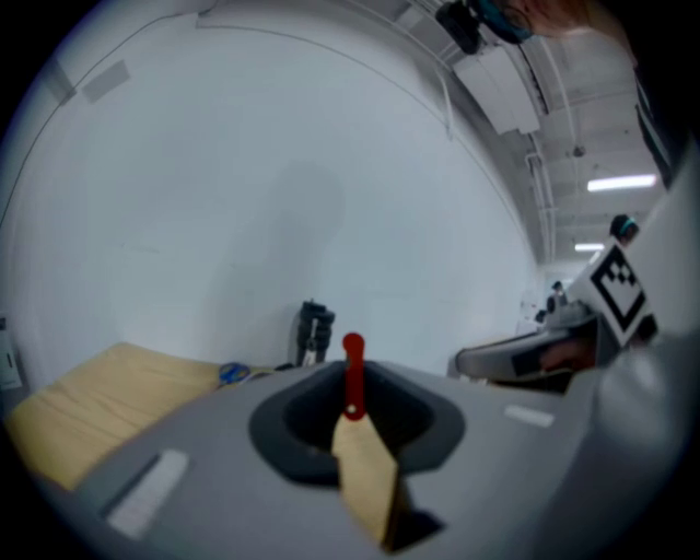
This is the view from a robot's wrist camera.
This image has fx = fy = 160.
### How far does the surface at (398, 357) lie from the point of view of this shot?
~589 mm

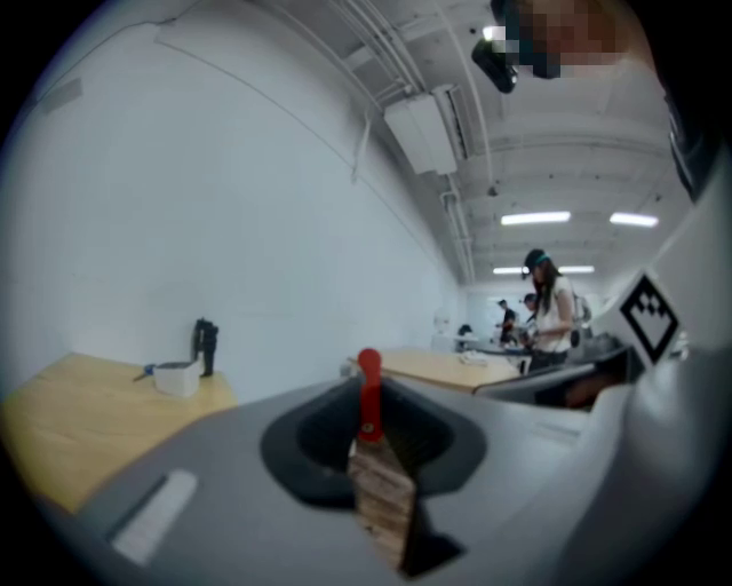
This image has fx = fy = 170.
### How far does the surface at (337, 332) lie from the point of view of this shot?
~1087 mm

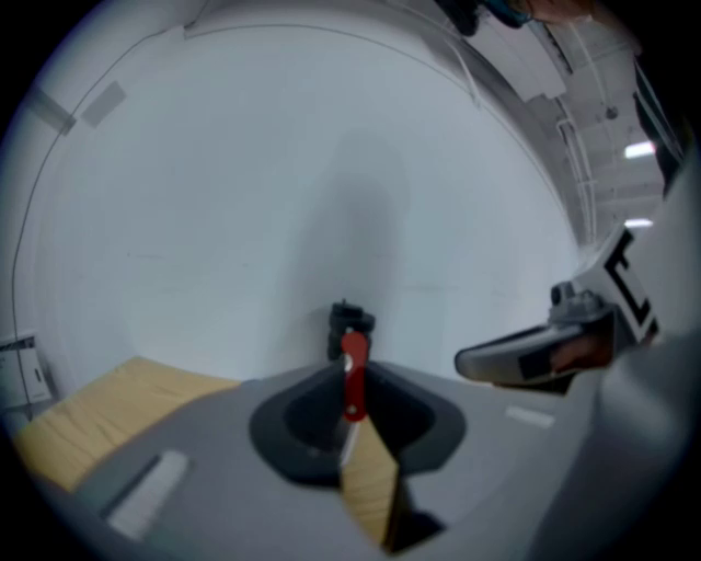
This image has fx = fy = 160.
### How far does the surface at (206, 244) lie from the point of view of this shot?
~260 mm

